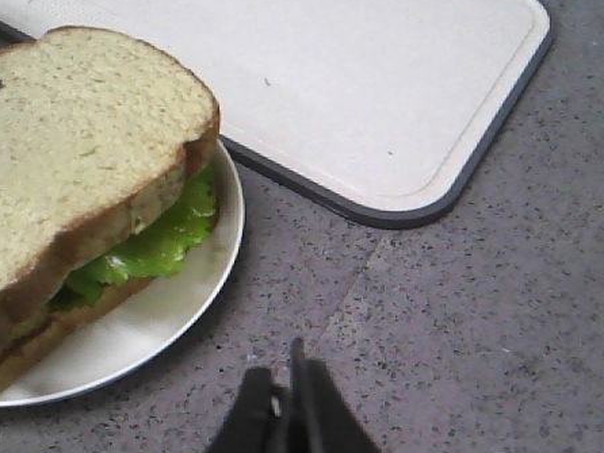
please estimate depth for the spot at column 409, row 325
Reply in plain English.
Close to 29.8 centimetres.
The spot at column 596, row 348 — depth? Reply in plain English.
About 30.2 centimetres from the camera.
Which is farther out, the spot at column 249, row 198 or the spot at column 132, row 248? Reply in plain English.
Probably the spot at column 249, row 198.
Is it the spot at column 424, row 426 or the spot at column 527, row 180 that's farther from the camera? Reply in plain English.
I think the spot at column 527, row 180.
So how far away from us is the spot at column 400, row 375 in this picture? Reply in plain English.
The camera is 28.2 centimetres from the spot at column 400, row 375.
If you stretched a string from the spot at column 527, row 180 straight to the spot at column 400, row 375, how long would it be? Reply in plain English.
14.2 centimetres
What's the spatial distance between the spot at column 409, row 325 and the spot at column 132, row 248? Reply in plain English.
Approximately 12.8 centimetres.
